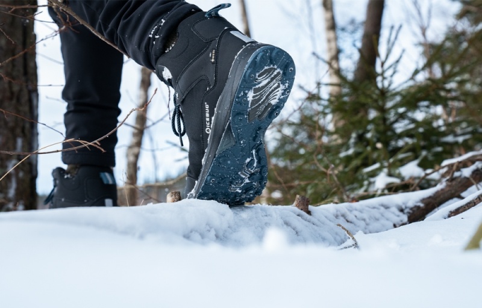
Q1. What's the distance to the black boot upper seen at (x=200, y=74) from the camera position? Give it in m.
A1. It's about 0.913 m away.

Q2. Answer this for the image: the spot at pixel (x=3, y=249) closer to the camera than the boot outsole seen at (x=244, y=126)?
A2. yes

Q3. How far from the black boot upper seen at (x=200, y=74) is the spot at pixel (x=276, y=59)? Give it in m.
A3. I get 0.117 m.

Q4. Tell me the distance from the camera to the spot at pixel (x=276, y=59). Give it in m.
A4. Depth: 0.872 m.

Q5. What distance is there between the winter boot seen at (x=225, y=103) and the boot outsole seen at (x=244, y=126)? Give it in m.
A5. I get 0.042 m.

